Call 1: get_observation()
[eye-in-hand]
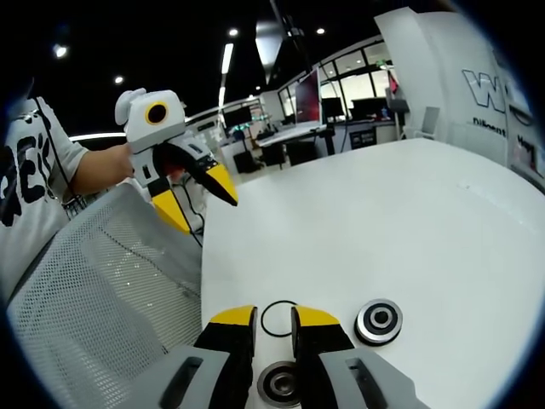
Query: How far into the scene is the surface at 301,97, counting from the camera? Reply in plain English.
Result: That's 0.72 m.
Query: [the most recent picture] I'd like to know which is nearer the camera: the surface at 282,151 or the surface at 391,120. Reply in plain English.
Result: Closer: the surface at 391,120
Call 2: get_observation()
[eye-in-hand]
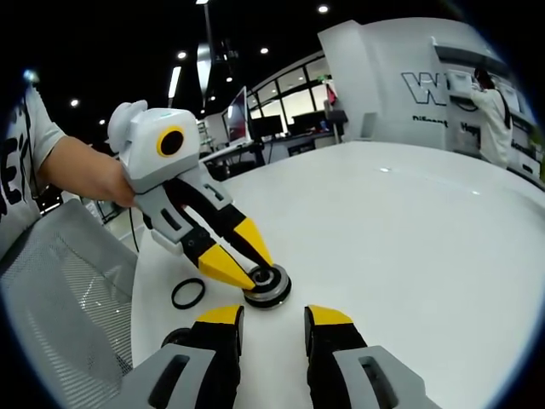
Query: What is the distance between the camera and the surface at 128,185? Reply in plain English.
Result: That's 0.13 m.
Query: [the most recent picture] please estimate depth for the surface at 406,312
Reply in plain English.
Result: Around 0.10 m.
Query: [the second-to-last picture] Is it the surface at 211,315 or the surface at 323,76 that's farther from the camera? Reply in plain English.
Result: The surface at 323,76, I'd say.
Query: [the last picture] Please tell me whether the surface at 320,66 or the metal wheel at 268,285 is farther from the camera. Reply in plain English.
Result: The surface at 320,66, it's more distant.
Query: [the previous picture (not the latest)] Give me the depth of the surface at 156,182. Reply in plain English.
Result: Depth: 0.15 m.
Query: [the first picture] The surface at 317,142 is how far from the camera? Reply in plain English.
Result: 1.93 m or so.
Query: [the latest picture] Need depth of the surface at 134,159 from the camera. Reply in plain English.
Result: That's 0.10 m.
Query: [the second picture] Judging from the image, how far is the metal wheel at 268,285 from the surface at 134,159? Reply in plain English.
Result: Close to 0.15 m.
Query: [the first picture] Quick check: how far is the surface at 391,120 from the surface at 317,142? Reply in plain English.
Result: Best guess: 1.05 m.
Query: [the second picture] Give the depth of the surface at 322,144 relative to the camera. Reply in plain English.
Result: I'd say 2.13 m.
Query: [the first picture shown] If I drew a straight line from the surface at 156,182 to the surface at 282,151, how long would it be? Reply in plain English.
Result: They're about 3.09 m apart.
